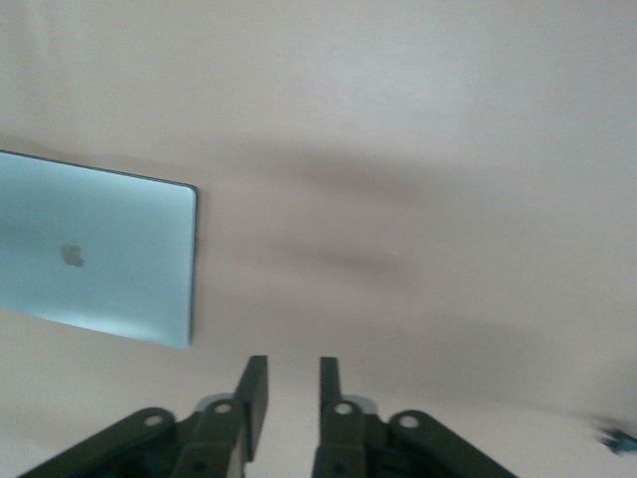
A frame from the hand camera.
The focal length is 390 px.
The Euclidean distance from the gripper fingertips to the laptop at x=101, y=250 is 39.1cm.
